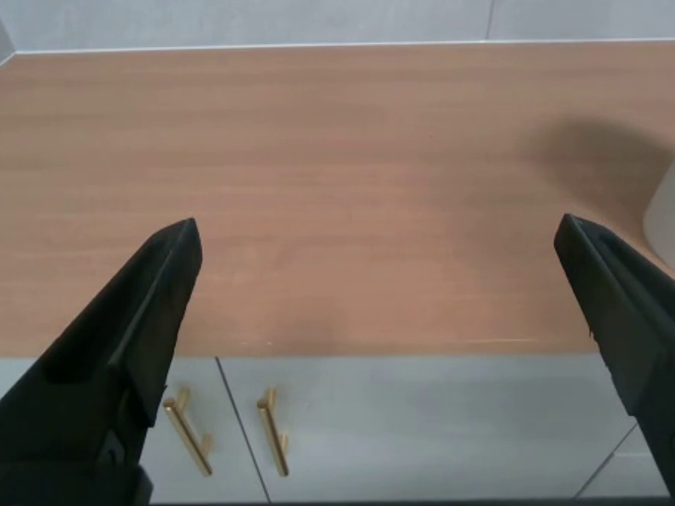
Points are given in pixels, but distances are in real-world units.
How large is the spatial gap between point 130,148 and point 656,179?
0.56 m

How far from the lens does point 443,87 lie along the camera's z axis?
655mm

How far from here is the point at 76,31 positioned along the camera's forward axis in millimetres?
759

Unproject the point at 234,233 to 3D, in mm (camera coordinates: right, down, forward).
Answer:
(-92, -17, 434)

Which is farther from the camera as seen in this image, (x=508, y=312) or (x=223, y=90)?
(x=223, y=90)

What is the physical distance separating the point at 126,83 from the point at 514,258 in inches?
22.48

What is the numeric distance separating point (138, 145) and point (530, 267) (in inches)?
17.18

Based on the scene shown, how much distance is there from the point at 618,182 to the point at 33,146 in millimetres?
636

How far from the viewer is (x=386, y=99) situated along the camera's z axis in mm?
630

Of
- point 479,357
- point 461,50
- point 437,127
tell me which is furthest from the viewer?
point 461,50

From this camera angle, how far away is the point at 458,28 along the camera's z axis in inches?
29.60

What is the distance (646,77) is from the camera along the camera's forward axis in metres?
0.67

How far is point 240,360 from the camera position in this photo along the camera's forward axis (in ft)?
1.14

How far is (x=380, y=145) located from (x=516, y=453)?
0.35 meters

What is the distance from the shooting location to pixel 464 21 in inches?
29.31

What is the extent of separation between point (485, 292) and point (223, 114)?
39.8 centimetres

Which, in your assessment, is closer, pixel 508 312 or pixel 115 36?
pixel 508 312

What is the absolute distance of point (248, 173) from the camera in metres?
0.50

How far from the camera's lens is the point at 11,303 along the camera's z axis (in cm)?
37.7

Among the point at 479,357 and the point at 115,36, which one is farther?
the point at 115,36

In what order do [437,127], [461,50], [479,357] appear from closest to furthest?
[479,357] → [437,127] → [461,50]

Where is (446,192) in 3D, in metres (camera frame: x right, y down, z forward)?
(0.108, -0.060, 0.476)

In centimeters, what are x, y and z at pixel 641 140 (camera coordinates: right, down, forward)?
(35.0, -12.9, 54.5)
